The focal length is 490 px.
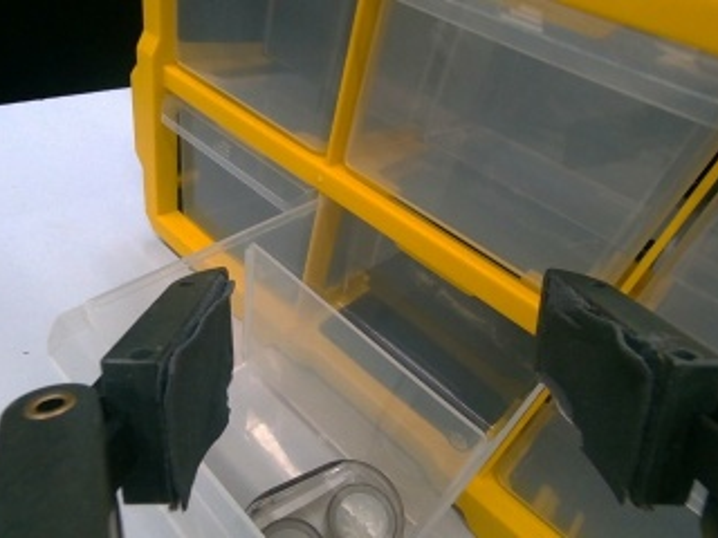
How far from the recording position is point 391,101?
180 mm

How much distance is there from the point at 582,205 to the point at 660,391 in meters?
0.095

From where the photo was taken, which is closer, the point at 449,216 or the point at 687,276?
the point at 687,276

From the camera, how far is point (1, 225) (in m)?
0.305

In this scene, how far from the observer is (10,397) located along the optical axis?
0.222m

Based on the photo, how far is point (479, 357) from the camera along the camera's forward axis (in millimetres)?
201

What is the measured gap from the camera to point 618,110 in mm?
134

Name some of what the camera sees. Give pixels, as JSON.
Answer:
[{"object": "pulled-out clear plastic drawer", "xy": [238, 370]}]

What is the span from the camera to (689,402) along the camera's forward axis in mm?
68

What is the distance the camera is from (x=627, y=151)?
137 mm

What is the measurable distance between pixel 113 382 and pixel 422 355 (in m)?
0.172

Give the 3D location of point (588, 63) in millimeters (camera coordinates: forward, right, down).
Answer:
(132, 61, -55)

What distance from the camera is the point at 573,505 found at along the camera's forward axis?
0.638ft

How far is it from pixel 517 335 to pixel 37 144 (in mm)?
395

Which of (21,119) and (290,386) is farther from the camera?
(21,119)

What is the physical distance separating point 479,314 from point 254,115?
0.139 metres

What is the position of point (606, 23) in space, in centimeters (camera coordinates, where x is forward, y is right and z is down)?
(12.8, 6.4, -6.4)

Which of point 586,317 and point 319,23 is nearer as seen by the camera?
point 586,317
